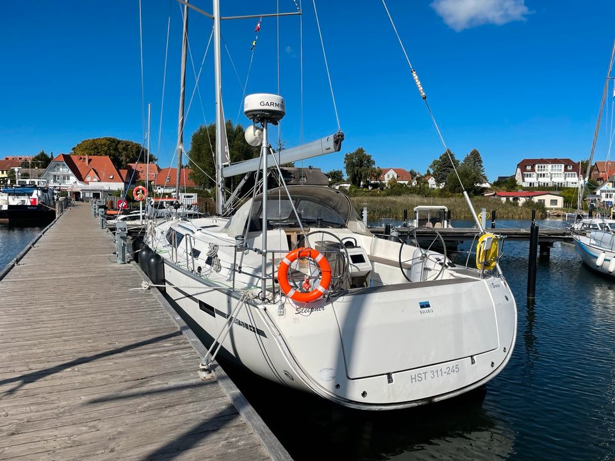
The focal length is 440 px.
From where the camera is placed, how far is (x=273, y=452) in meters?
3.31

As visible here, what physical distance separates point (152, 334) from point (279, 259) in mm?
2070

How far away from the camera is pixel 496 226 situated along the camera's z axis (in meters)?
30.7

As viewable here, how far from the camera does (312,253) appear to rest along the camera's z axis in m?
4.54

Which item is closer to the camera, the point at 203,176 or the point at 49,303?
the point at 49,303

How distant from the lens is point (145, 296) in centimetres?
814

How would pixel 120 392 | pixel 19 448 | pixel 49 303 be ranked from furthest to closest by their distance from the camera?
pixel 49 303
pixel 120 392
pixel 19 448

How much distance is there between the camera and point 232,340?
550 centimetres

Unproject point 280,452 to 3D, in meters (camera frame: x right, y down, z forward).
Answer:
(-0.20, 1.67, 3.32)

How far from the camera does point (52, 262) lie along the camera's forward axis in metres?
11.7

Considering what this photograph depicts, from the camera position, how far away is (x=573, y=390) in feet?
22.7

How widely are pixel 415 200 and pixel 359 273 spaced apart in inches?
1492

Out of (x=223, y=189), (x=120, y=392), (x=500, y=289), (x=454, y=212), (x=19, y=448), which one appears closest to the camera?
(x=19, y=448)

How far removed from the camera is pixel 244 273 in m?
5.77

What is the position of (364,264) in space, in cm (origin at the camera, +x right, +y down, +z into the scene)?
(84, 50, 646)

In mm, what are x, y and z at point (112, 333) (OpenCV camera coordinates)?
(-2641, 1401, 5984)

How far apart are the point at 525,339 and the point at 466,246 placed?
1762 cm

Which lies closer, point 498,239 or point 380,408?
point 380,408

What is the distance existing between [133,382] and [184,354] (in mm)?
848

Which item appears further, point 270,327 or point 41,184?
point 41,184

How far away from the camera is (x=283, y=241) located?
23.7ft

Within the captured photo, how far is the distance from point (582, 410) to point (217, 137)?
9.08m

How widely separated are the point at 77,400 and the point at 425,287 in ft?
12.1
